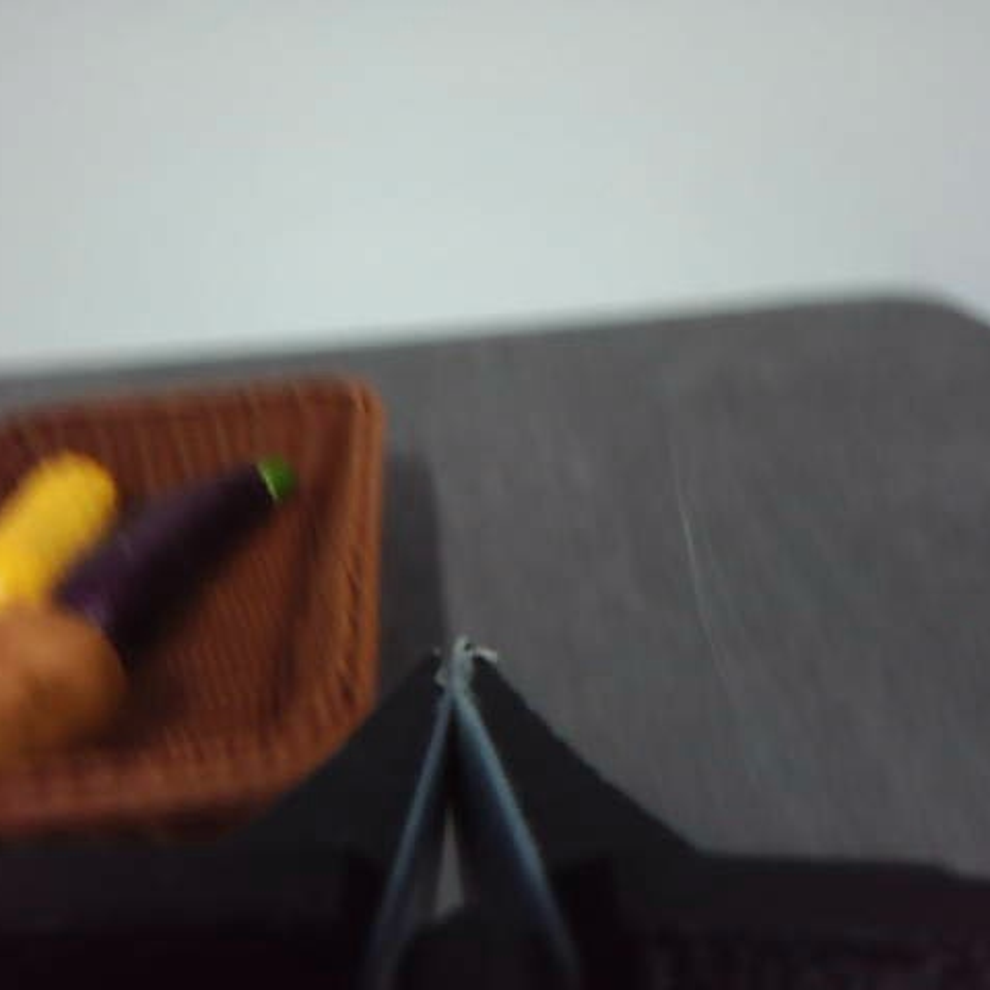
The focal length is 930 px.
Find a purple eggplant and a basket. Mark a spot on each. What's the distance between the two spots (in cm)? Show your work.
Purple eggplant: pixel (155, 555), depth ≈ 35.6 cm
Basket: pixel (256, 681), depth ≈ 34.3 cm
Offset across the image ≈ 6.2 cm
Depth offset = 35.6 - 34.3 = 1.3 cm
Straight-line distance = sqrt(offset across the image^2 + depth offset^2) = sqrt(6.2^2 + 1.3^2) = 6.3 cm
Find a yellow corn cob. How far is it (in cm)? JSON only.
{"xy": [60, 510], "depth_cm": 39.0}
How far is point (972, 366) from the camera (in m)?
0.586
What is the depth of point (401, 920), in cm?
8.7
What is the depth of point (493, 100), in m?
0.673
